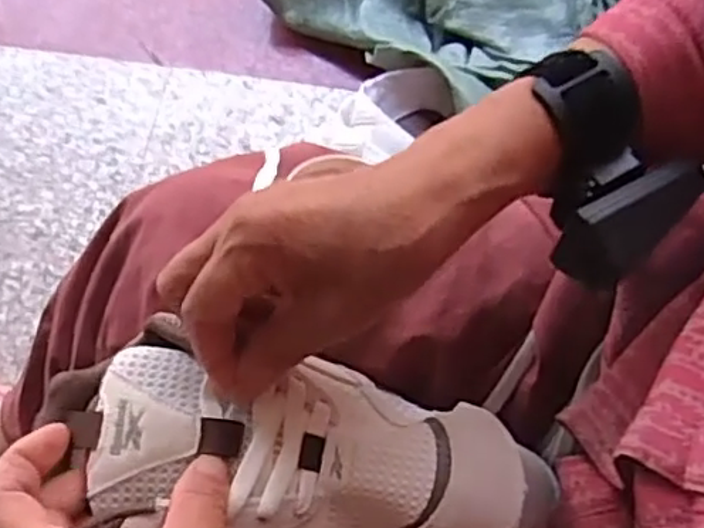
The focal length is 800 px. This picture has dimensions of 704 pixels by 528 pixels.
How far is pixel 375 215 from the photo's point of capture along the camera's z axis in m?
0.296

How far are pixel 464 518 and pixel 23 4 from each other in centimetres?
91.8

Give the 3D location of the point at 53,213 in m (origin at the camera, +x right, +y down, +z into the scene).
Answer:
(-0.334, -0.056, 0.893)

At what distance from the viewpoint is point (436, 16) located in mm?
937

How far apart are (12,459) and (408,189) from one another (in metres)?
0.186

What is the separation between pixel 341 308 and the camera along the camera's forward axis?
302 millimetres

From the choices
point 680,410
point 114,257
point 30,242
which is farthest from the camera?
point 30,242

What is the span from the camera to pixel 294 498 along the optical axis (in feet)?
1.068

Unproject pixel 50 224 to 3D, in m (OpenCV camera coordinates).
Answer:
(-0.335, -0.043, 0.886)

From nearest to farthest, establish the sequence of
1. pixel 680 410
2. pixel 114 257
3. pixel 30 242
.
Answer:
pixel 680 410, pixel 114 257, pixel 30 242

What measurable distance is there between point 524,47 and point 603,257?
0.690m

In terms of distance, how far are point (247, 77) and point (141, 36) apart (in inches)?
5.87

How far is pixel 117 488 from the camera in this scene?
320mm

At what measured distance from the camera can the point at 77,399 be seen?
364mm

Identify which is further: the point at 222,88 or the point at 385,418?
the point at 222,88

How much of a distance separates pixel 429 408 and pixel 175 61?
71.5 cm

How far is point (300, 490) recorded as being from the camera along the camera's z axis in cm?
32.7

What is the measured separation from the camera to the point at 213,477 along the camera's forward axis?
1.035 feet

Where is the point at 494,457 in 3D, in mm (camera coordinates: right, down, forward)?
(61, 83, 339)

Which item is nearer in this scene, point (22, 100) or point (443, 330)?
point (443, 330)

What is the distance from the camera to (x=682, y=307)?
0.352 m

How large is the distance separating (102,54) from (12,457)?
766 mm

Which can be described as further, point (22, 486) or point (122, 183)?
point (122, 183)
